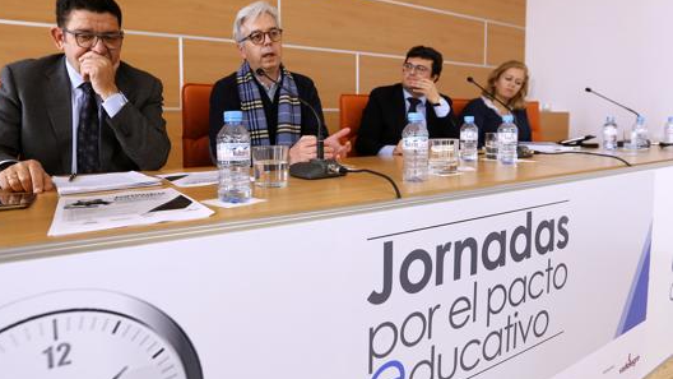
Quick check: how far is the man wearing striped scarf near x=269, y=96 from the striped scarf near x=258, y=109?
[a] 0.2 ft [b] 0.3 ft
b
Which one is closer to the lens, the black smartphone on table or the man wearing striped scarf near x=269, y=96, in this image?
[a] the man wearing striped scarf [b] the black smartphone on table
b
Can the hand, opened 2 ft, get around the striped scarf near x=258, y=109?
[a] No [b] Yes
b
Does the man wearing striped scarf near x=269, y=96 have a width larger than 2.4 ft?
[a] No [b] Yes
a
